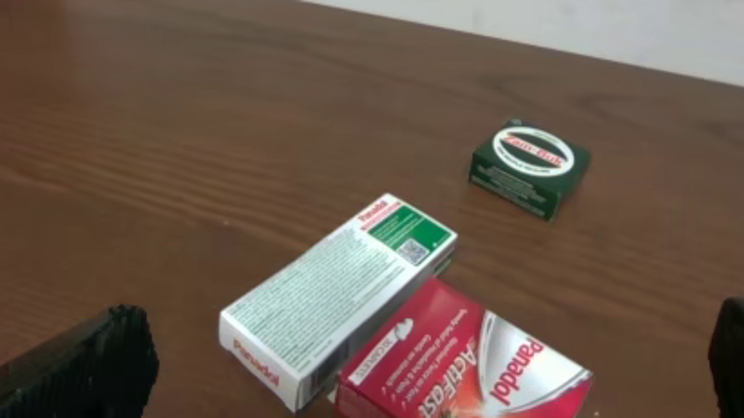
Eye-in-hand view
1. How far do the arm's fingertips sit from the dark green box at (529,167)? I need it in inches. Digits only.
11.7
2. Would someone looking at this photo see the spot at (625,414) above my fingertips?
no
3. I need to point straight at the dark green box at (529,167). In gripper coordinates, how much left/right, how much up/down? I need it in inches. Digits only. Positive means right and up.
(2.8, -4.8)
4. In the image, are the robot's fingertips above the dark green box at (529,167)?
no
